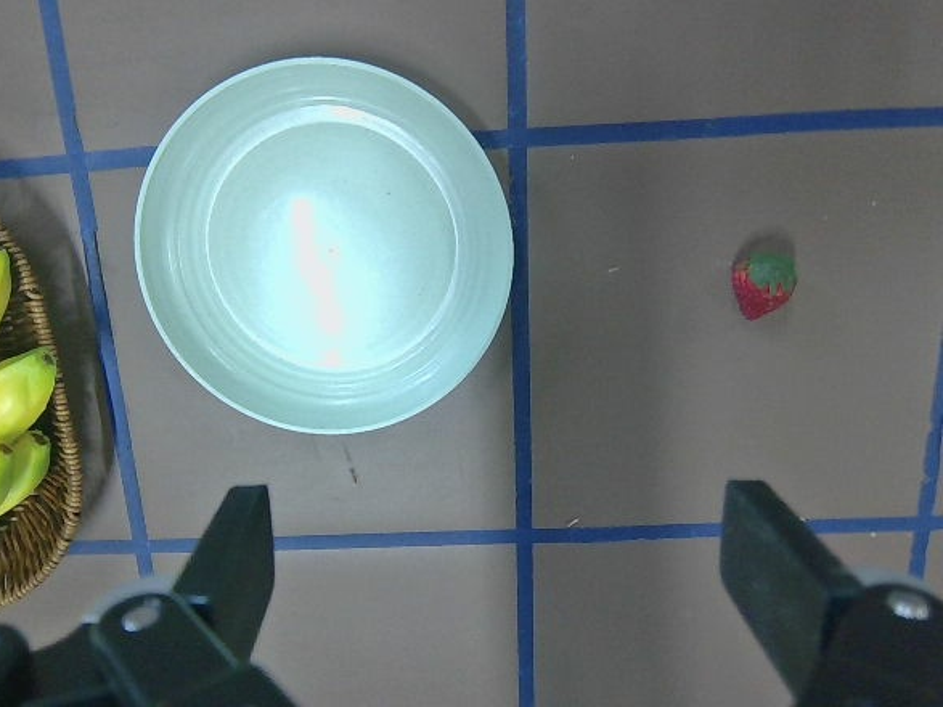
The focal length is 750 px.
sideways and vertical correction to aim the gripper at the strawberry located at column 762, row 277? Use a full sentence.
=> The planar move that aligns the end effector with the strawberry located at column 762, row 277 is 14.7 cm to the right and 1.3 cm up.
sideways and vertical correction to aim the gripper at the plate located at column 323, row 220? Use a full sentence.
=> The planar move that aligns the end effector with the plate located at column 323, row 220 is 8.0 cm to the left and 4.0 cm up.
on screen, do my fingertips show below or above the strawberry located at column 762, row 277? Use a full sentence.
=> In the photo, the fingertips are below the strawberry located at column 762, row 277.
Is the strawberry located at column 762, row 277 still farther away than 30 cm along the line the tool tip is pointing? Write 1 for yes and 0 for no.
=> 0
